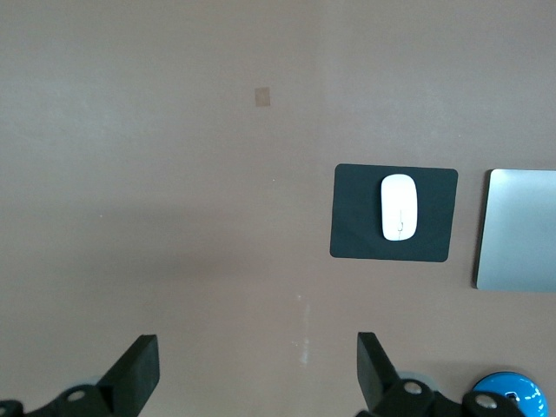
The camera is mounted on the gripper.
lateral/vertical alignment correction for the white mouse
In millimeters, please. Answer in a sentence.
Relative to where the gripper currently aims, the white mouse lies 203 millimetres to the right and 62 millimetres up.
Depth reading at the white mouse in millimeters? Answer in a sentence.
From the viewpoint of this photo, the white mouse is 553 millimetres away.
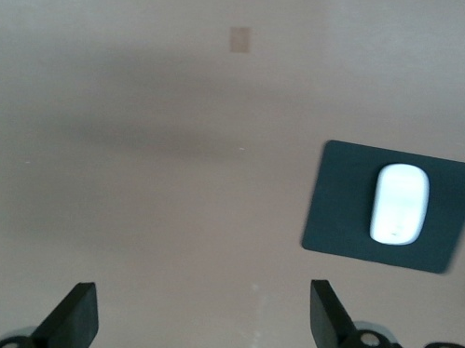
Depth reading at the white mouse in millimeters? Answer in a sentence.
From the viewpoint of this photo, the white mouse is 453 millimetres away.
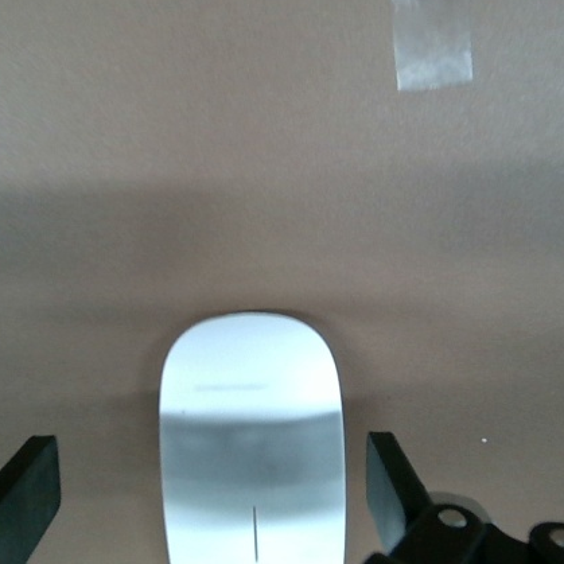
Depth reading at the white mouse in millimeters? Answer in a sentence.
From the viewpoint of this photo, the white mouse is 168 millimetres away.
